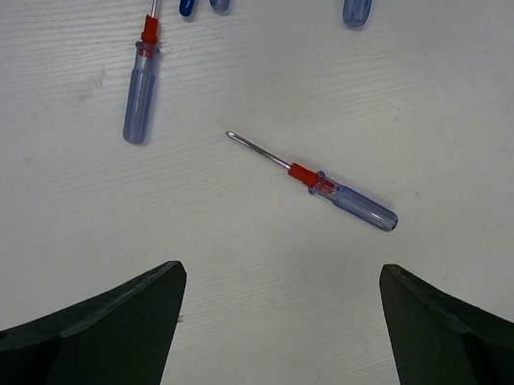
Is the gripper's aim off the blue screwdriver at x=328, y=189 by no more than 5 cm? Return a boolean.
false

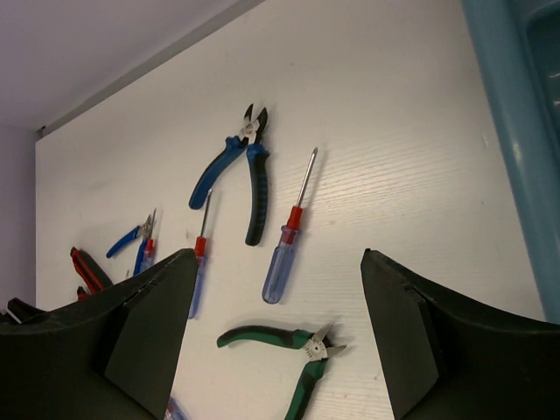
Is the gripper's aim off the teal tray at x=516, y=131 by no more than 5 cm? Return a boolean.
false

